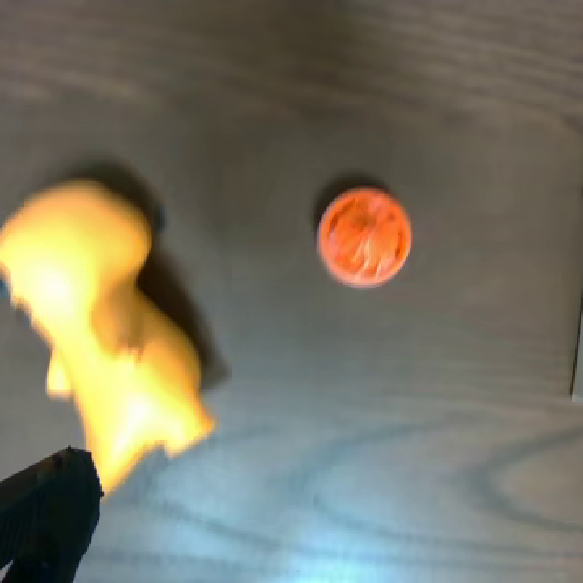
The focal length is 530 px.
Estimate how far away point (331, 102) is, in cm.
31.2
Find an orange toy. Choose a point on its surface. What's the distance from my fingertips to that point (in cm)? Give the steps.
Where the fingertips would meet: pixel (334, 478), depth ≈ 9.5 cm
Orange toy: pixel (365, 224), depth ≈ 28.9 cm
Ahead = object depth - fingertip depth = 28.9 - 9.5 = 19.4 cm
Right of the fingertips ≈ 1.5 cm
Down from the fingertips ≈ -7.1 cm
Total distance = sqrt(ahead^2 + right^2 + down^2) = sqrt(19.4^2 + 1.5^2 + (-7.1)^2) = 20.7 cm
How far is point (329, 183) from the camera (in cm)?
31.2
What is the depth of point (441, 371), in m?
0.321
